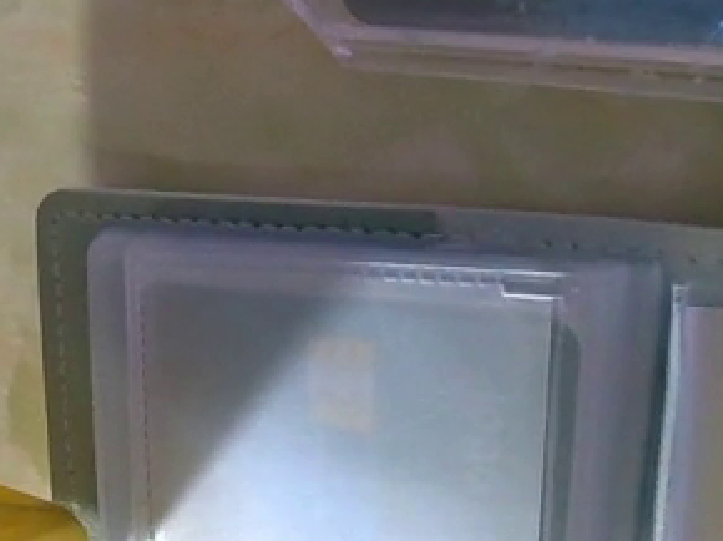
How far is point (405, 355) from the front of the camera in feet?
0.36

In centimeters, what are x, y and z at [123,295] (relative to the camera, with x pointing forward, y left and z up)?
(12.6, 3.1, -0.3)

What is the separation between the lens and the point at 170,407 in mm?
124

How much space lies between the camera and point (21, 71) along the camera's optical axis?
5.57 inches

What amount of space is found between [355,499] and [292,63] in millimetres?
54

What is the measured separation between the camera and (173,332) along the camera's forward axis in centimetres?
12.2

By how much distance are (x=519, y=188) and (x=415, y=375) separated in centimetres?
2.4

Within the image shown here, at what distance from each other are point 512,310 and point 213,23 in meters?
0.06

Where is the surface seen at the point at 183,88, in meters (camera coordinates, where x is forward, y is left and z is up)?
(0.130, 0.024, 0.024)

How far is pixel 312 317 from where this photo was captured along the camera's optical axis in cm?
11.3

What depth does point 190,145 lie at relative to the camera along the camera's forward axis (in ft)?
0.43

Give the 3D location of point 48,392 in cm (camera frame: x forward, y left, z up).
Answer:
(14.9, 5.0, -1.9)

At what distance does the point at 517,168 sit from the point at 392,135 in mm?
15

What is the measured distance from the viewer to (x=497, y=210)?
11.5cm

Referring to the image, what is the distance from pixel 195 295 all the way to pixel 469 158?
0.120ft

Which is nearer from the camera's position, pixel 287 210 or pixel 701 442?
pixel 701 442

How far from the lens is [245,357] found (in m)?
0.12

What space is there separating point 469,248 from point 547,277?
10mm

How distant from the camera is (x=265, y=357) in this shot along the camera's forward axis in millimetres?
117
